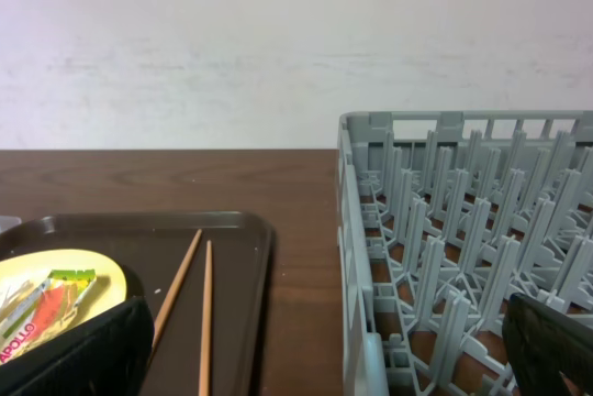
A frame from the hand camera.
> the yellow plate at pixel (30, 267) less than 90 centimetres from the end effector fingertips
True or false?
True.
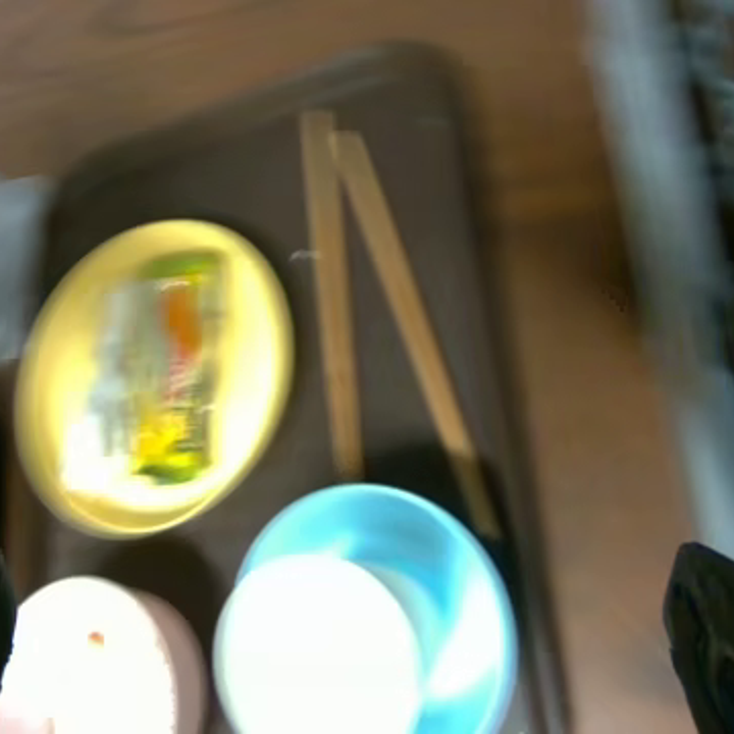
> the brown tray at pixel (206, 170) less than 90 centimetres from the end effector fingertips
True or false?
True.
